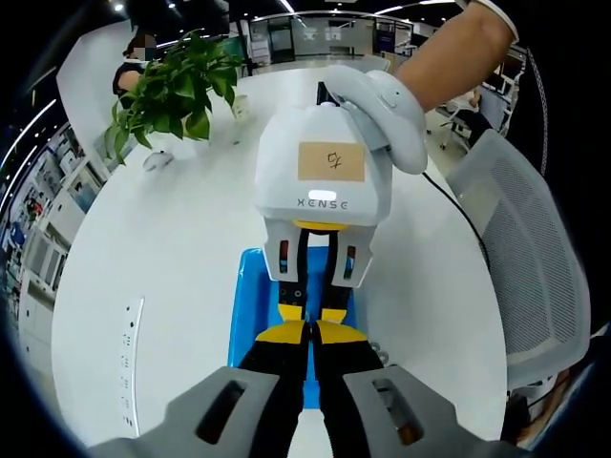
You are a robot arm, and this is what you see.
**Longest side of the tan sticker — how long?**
The estimate for the length of the tan sticker is 0.027 meters.

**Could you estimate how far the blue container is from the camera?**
The photo places the blue container at a depth of 0.227 meters.

